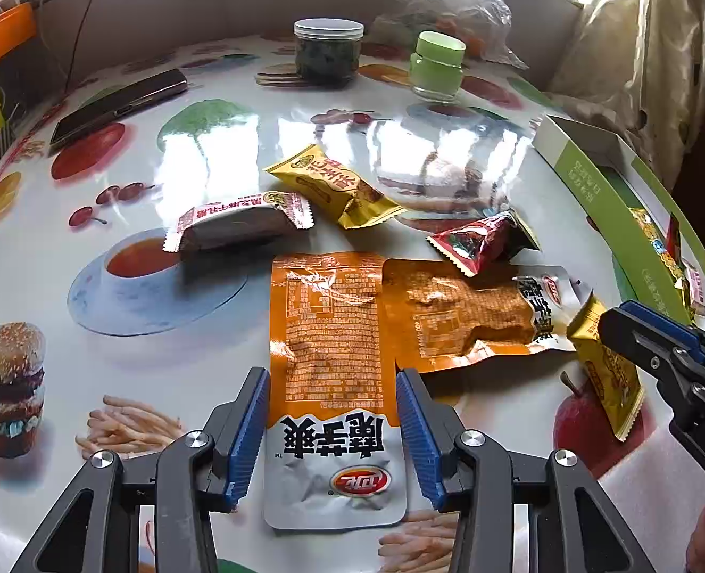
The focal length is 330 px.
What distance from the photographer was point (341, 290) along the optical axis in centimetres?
14.2

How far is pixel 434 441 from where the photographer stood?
0.076m

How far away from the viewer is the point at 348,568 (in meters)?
0.089

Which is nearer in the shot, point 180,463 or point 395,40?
point 180,463

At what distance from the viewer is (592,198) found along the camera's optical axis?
0.207 m

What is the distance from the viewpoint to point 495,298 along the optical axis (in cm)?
15.0

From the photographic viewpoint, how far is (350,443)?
0.367 ft

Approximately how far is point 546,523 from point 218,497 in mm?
78

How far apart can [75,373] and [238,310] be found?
0.303 ft

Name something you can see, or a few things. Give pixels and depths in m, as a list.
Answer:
- red triangular packet [482, 242]: 0.153 m
- dark jar [328, 50]: 0.258 m
- orange-and-silver snack pouch [333, 351]: 0.128 m
- green-lidded jar [437, 66]: 0.257 m
- red-white bar [237, 211]: 0.147 m
- yellow packet [333, 186]: 0.164 m

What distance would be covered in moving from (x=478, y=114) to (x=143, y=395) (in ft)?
1.158

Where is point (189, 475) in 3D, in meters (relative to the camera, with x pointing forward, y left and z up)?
(0.059, 0.036, -0.043)

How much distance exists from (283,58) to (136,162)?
23.9 cm

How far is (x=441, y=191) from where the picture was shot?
7.90 inches

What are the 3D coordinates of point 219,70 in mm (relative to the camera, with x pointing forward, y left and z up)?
(296, 149, 253)

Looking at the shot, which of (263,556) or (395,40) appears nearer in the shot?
(263,556)

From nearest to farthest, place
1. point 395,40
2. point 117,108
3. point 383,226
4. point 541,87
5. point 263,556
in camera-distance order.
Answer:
point 263,556, point 383,226, point 117,108, point 395,40, point 541,87

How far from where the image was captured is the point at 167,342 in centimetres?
12.9
